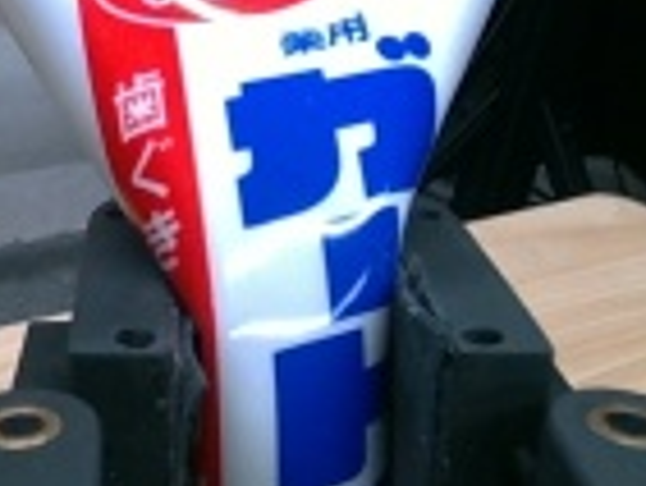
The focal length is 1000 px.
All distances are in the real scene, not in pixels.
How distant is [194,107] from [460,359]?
3.0cm

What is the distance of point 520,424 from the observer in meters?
0.082

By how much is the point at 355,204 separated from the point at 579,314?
15.70 inches

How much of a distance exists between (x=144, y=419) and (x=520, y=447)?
0.098 feet

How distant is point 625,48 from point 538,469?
1.306 metres

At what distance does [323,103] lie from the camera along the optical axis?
0.282 ft

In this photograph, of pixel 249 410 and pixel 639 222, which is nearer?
pixel 249 410

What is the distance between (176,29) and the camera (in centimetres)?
8.3

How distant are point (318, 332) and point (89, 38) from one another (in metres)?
0.032

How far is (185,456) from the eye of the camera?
0.272 feet

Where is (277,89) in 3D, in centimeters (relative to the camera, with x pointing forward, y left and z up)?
(8.5, 0.4, 1.3)

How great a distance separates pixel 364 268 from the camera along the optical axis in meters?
0.089

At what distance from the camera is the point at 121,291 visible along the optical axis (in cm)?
8.4

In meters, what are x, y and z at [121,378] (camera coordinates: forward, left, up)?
(0.076, 0.016, -0.010)

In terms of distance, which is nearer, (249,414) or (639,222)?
(249,414)

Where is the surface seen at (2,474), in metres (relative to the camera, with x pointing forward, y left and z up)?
(0.064, 0.021, -0.015)

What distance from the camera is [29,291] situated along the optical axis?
140.0 centimetres

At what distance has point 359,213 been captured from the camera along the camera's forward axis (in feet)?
0.290

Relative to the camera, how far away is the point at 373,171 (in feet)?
0.290
